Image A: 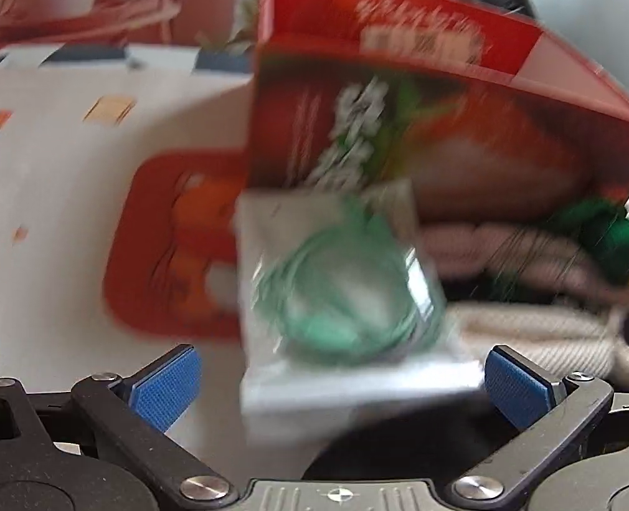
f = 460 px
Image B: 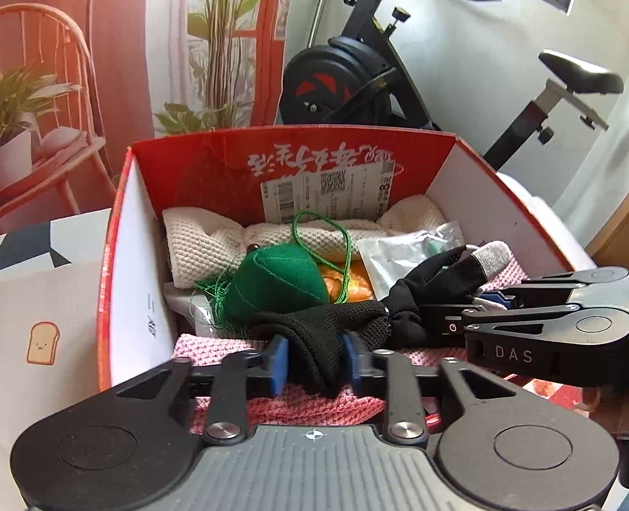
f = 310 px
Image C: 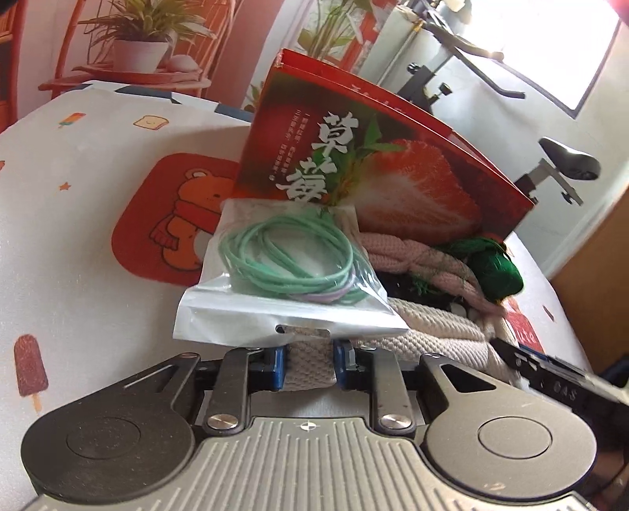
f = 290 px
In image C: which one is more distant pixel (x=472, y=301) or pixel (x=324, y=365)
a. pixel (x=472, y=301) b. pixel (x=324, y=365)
a
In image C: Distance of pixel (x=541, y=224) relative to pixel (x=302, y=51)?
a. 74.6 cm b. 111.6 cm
b
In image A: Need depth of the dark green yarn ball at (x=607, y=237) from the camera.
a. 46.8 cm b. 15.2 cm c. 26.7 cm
c
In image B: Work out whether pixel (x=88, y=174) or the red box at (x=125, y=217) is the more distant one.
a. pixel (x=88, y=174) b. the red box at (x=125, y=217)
a
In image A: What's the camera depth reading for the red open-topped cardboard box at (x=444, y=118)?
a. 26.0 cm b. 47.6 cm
a
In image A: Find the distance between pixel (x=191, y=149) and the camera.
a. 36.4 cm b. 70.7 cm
a
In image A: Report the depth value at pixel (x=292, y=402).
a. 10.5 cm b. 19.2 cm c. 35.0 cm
b
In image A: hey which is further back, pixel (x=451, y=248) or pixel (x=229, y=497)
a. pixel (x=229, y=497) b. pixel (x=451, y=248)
b
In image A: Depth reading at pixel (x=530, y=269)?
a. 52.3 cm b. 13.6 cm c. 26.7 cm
c
